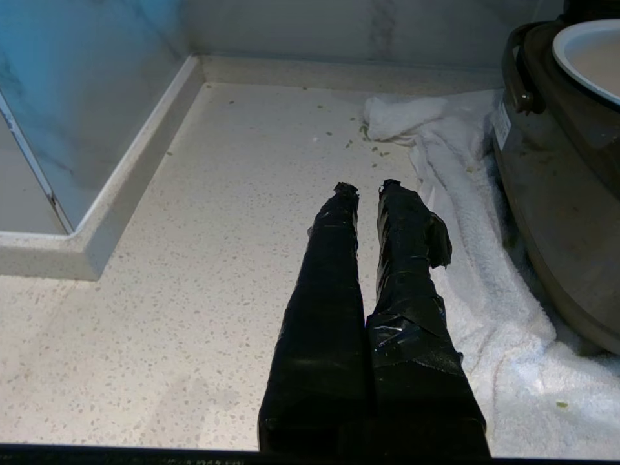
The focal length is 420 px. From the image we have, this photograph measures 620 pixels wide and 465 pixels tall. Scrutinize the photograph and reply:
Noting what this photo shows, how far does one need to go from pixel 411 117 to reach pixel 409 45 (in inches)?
5.79

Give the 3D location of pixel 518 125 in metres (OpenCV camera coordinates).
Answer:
(0.187, -0.096, 0.383)

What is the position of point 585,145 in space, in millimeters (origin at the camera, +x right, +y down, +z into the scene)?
(181, -57, 280)

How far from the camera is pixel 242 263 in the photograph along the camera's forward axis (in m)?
0.398

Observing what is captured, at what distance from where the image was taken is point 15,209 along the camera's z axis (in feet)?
1.119

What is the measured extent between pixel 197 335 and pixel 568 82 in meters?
0.353

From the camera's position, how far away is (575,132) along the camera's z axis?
29.2 centimetres

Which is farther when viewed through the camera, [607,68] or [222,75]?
[222,75]

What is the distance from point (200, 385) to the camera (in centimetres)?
31.3

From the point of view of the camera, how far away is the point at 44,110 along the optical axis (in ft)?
1.029

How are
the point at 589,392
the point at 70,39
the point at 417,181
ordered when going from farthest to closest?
the point at 417,181
the point at 70,39
the point at 589,392

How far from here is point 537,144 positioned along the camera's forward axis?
1.140 ft

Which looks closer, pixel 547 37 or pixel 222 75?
pixel 547 37

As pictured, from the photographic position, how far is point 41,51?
1.005 feet

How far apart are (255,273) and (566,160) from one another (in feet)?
0.866

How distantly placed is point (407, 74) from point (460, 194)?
27.3 centimetres

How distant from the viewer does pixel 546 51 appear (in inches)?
14.87

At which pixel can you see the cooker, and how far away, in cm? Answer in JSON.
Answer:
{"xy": [577, 227], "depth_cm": 28.9}
